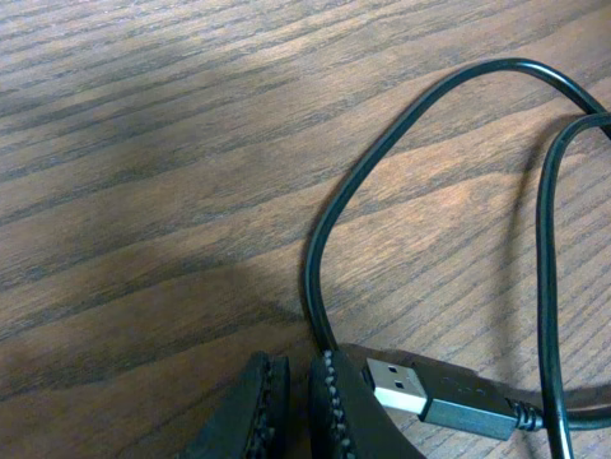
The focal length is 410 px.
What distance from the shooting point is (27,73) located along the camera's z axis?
0.118 meters

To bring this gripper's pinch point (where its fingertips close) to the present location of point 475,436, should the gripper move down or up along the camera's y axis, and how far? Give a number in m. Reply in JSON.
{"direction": "down", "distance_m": 0.017}

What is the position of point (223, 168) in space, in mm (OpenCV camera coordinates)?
(-23, -17, 117)

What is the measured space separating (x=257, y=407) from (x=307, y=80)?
9.9 cm

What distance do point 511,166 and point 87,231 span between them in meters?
0.127

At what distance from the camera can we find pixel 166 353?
0.097 m

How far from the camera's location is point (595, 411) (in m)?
0.108

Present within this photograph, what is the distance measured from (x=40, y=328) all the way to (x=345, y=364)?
71 millimetres

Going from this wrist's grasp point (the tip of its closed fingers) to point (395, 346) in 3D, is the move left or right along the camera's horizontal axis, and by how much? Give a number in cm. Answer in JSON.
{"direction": "right", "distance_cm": 2.5}

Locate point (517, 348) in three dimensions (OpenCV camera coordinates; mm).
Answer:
(57, 32, 112)

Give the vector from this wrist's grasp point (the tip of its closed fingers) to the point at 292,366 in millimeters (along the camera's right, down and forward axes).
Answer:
(-1, 0, 6)

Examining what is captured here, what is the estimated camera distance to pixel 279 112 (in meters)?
0.127

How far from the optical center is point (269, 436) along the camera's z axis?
82 millimetres

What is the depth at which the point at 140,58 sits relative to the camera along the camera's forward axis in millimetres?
126

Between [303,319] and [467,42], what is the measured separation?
11.8 centimetres

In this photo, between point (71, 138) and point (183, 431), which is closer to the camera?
point (183, 431)

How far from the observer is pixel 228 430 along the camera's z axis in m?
0.062

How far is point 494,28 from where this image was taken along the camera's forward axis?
6.12 inches

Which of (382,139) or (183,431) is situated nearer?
(183,431)

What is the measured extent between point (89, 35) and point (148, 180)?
0.054 meters

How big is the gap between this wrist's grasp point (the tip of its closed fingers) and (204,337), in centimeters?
2.4

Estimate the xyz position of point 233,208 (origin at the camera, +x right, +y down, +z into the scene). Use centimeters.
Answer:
(-2.0, -0.6, 11.3)

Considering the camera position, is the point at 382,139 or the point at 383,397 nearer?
the point at 383,397

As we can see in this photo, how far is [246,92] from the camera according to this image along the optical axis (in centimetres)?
12.8

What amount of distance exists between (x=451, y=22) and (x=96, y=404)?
0.166m
